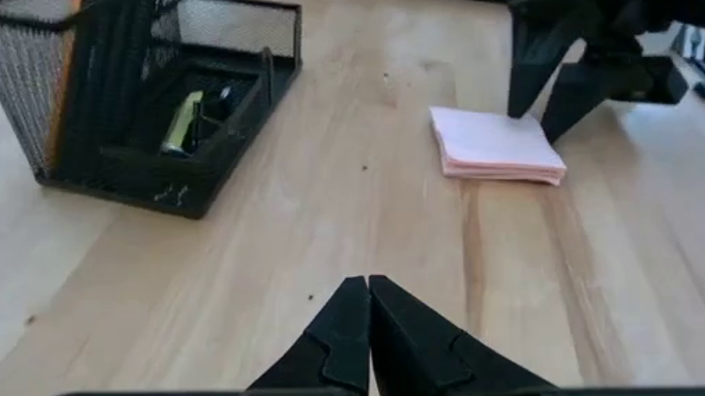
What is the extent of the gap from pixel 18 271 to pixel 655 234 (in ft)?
1.085

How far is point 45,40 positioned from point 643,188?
340 mm

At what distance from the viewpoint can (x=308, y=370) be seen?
0.062 metres

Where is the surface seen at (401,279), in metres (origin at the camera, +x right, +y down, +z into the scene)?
(0.023, 0.039, 0.217)

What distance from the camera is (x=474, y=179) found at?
11.22 inches

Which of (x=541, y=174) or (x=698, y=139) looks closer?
(x=541, y=174)

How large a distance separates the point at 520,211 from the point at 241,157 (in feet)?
0.553

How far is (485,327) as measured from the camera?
201mm

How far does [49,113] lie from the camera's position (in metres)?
0.215

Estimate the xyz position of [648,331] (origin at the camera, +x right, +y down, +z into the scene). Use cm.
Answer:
(13.3, 6.0, 20.9)

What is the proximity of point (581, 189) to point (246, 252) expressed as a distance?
0.680ft

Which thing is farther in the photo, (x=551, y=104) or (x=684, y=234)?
(x=551, y=104)

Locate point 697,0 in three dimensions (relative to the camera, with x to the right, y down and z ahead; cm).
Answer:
(19.0, -10.9, 26.5)

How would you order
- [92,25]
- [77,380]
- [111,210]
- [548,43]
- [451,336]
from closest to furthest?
[451,336] < [77,380] < [92,25] < [111,210] < [548,43]

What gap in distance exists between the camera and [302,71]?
379mm

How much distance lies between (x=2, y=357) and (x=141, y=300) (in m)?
0.055

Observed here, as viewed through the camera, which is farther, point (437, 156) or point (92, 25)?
point (437, 156)

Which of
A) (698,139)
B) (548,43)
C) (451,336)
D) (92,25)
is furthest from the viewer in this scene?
(698,139)

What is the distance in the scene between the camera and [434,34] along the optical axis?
0.466m

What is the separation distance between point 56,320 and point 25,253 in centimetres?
4.8

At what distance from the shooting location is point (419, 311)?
84 millimetres

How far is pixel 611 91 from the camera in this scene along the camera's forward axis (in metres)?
0.330

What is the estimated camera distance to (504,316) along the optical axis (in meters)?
0.207
